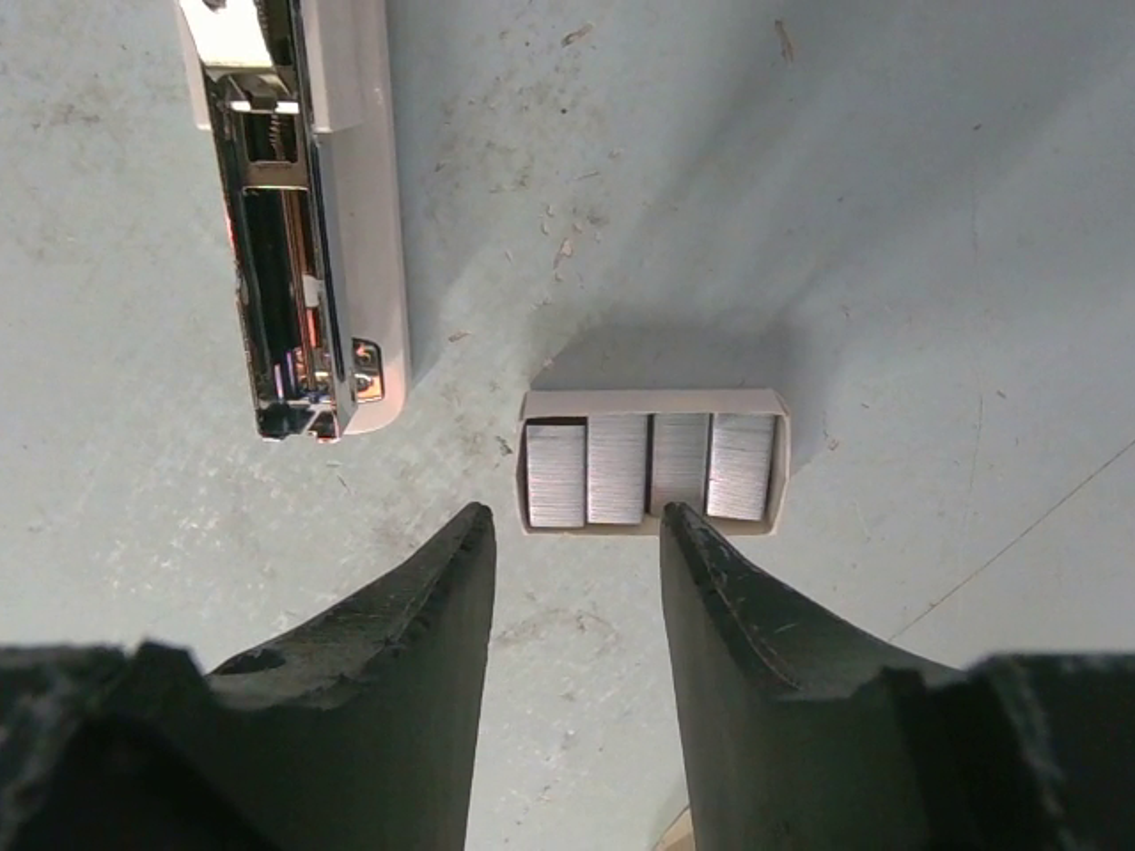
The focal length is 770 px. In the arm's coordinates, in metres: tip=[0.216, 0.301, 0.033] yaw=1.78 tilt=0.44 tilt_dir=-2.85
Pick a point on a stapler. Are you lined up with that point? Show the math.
Stapler: at (286, 57)
Where the gripper would land: (575, 495)
Gap right in the image ≈ -0.041 m
Gap up in the image ≈ 0.082 m
Image right, in the arm's axes = (cos(yaw), sin(yaw)) = (cos(1.78), sin(1.78)) = (-0.208, 0.978)
Image up, in the arm's axes = (-sin(yaw), cos(yaw)) = (-0.978, -0.208)
Move = gap right × image right + gap up × image up = -0.041 × (-0.208, 0.978) + 0.082 × (-0.978, -0.208) = (-0.072, -0.057) m
Target = tip + move = (0.216, 0.301) + (-0.072, -0.057) = (0.144, 0.244) m
Length of the move = √((-0.072)² + (-0.057)²) = 0.092 m
Lined up (within 0.02 m)? 0.092 ≥ 0.02, so no
